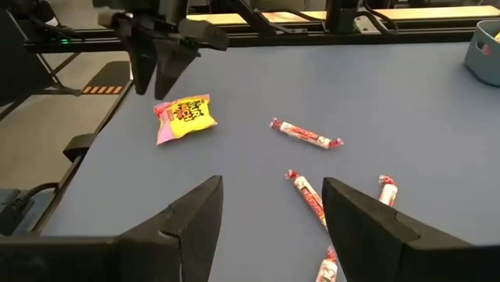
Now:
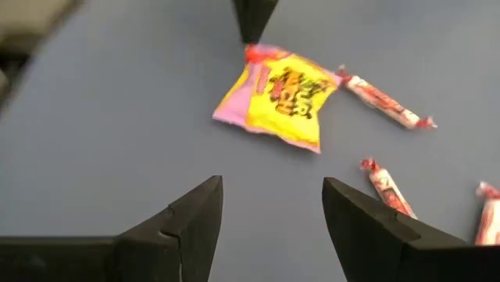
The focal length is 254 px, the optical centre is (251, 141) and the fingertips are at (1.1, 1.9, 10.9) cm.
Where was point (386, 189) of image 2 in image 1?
[302, 188]
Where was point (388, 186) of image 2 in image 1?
[303, 186]
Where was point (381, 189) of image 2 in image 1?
[299, 189]
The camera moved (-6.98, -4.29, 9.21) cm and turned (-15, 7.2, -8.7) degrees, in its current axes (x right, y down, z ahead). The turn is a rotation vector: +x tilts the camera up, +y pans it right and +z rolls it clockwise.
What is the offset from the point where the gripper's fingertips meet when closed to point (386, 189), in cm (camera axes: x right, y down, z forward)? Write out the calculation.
Match in image 1: (302, 188)
Lens distortion: small
Without the rotation = (302, 188) rotated by (15, -7.2, 8.7) degrees = (266, 125)
Shift in x = 266 − 386 = -120 px
Pixels from centre = 266 − 251 = 15 px
Depth = (focal length × move right − pixels from centre × move ahead) ÷ shift = (254 × (-6.98) − 15 × 9.21) ÷ (-120) = (-1772.92 − 138.15) ÷ (-120) = -1911.07 ÷ (-120) = 15.9 cm
Right of the camera = (x − centre x) × depth ÷ focal length = (386 − 251) × 15.9 ÷ 254 = 8.5 cm
Down from the camera = (y − centre y) × depth ÷ focal length = (189 − 141) × 15.9 ÷ 254 = 3.0 cm
Offset = (right, down, depth) − fingertips = (8.5, 3.0, 15.9) − (1.1, 1.9, 10.9) = (7.4, 1.1, 5.0) cm
Would closing now pinch that exact spot? no
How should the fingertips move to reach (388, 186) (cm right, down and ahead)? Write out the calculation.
Match in image 1: (303, 186)
Lens distortion: small
Without the rotation = (303, 186) rotated by (15, -7.2, 8.7) degrees = (268, 124)
Shift in x = 268 − 388 = -120 px
Pixels from centre = 268 − 251 = 17 px
Depth = (focal length × move right − pixels from centre × move ahead) ÷ shift = (254 × (-6.98) − 17 × 9.21) ÷ (-120) = (-1772.92 − 156.57) ÷ (-120) = -1929.49 ÷ (-120) = 16.1 cm
Right of the camera = (x − centre x) × depth ÷ focal length = (388 − 251) × 16.1 ÷ 254 = 8.7 cm
Down from the camera = (y − centre y) × depth ÷ focal length = (186 − 141) × 16.1 ÷ 254 = 2.9 cm
Offset = (right, down, depth) − fingertips = (8.7, 2.9, 16.1) − (1.1, 1.9, 10.9) = (7.6, 1.0, 5.2) cm
Would closing now pinch that exact spot? no
